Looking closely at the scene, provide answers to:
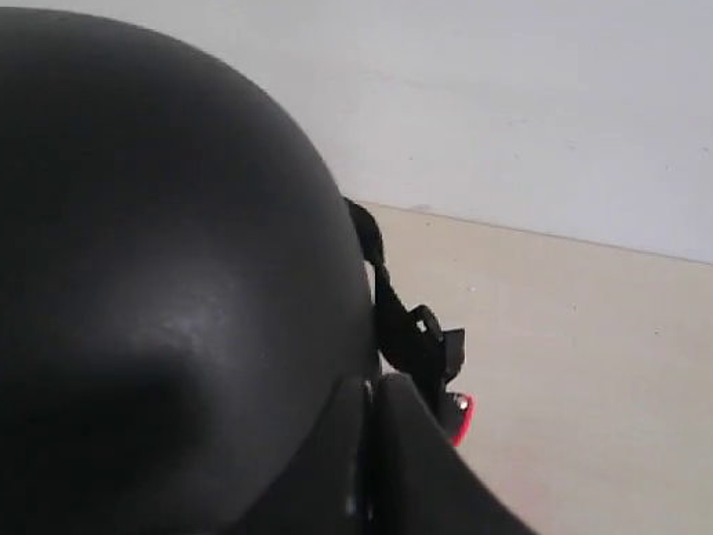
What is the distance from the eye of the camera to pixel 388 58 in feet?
1.933

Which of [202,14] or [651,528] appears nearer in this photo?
[651,528]

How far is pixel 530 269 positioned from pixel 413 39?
24.6 centimetres

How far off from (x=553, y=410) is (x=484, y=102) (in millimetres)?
267

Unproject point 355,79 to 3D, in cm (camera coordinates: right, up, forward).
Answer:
(-0.1, 17.2, 61.6)

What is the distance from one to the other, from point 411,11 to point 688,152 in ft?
0.856

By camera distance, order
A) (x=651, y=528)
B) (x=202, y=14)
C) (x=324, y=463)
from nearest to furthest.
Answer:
(x=324, y=463), (x=651, y=528), (x=202, y=14)

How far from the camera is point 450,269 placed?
2.166 feet

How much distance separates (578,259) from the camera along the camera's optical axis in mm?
662

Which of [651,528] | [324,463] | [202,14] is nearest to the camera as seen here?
[324,463]

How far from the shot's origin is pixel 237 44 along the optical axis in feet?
2.061

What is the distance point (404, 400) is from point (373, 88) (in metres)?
0.543

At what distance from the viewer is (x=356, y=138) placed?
2.191 ft

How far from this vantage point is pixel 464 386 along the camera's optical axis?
0.562m

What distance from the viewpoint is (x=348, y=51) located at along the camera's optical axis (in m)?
0.596

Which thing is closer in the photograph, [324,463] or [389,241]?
[324,463]

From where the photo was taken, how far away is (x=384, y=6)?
1.817 ft

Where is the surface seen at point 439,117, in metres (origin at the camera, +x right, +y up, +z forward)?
(0.076, 0.138, 0.618)

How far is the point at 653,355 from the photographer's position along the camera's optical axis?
1.892ft

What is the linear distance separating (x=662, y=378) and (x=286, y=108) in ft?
1.376

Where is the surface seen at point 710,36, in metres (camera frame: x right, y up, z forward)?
(0.260, 0.170, 0.490)

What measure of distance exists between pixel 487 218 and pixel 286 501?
24.98 inches
